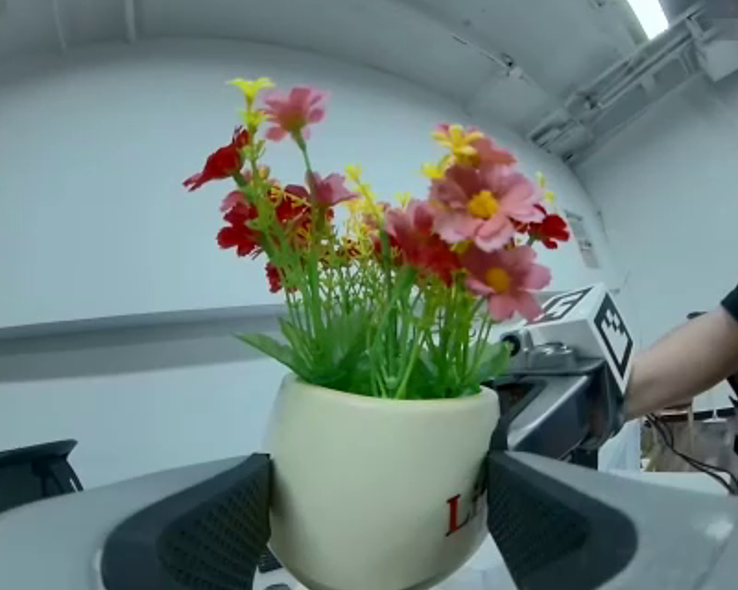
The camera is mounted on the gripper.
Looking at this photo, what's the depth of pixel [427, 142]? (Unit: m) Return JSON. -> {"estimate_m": 1.54}
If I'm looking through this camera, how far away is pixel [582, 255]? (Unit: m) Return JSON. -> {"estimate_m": 2.01}
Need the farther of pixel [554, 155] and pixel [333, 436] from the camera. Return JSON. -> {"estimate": "pixel [554, 155]"}
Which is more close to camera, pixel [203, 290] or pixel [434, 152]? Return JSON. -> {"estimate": "pixel [203, 290]"}
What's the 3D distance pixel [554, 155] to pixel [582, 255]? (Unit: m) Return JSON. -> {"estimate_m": 1.31}
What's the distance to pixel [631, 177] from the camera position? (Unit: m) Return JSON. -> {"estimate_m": 2.10}
